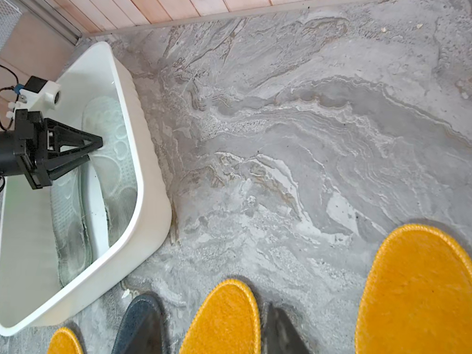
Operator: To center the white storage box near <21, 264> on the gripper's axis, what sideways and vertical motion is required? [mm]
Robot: To line the gripper up with the white storage box near <21, 264> in its own frame, it should move 262 mm left and 227 mm down.
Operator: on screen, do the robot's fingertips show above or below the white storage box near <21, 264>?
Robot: In the image, the robot's fingertips are below the white storage box near <21, 264>.
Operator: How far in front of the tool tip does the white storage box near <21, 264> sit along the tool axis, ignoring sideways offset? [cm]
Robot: In the gripper's forward direction, the gap from the tips to the white storage box near <21, 264> measures 24.5 cm.
